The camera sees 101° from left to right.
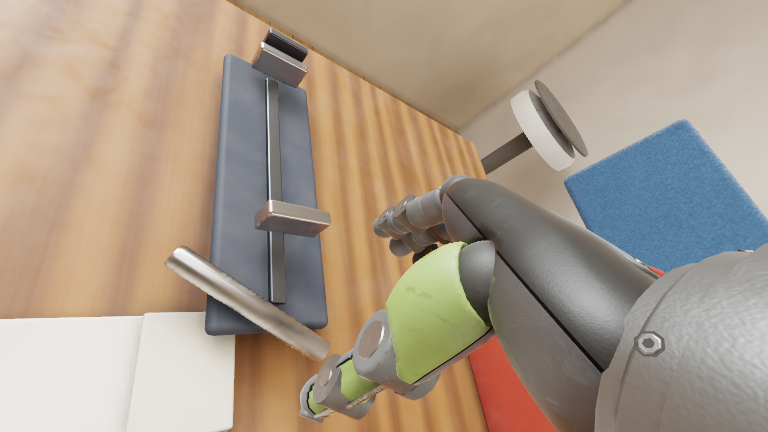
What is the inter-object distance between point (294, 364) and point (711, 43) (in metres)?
2.461

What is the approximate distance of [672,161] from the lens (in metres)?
1.054

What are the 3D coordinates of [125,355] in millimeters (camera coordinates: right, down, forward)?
(-167, 90, 205)

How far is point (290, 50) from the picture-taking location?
35.3 centimetres

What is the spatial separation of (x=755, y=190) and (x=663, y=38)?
966 millimetres

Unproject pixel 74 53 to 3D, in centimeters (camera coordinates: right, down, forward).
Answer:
(-26.5, -13.9, 27.2)

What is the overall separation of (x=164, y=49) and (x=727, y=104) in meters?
2.306

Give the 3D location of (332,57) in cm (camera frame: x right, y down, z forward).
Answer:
(-31.7, -97.6, 195.7)

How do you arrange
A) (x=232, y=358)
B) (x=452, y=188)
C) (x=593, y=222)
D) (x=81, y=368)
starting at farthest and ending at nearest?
(x=593, y=222)
(x=232, y=358)
(x=81, y=368)
(x=452, y=188)

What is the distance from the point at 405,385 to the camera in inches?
3.96

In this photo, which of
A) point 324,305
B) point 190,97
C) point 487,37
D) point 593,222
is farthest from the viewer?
point 487,37

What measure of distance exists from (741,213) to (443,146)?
37.16 inches

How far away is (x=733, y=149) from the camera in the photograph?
1.518m

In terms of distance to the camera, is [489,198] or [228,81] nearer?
[489,198]

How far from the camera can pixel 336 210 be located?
39.4 cm

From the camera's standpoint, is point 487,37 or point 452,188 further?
point 487,37

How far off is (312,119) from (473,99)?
91.87 inches

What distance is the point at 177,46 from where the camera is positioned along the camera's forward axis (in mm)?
346

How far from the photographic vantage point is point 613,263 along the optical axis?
6.8 centimetres

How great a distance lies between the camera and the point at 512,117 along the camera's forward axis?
242.5cm

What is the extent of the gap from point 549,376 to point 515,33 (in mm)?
2446

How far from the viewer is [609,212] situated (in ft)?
3.809

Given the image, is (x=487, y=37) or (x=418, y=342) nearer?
(x=418, y=342)
